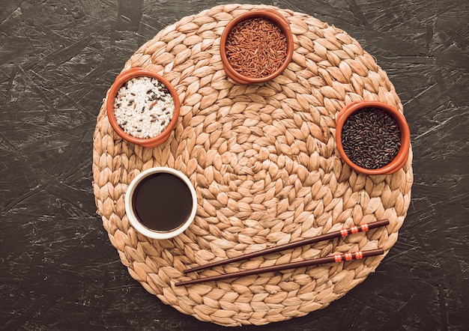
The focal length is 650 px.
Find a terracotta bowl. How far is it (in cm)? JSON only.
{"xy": [112, 114], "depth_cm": 68.4}
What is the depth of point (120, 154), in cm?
71.7
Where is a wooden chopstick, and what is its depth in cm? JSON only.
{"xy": [288, 266], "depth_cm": 72.0}
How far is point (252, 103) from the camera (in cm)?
71.9
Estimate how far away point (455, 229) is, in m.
0.794
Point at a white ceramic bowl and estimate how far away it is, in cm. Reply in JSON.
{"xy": [138, 221], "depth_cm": 69.6}
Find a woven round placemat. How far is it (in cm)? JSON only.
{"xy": [255, 173], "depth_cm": 72.2}
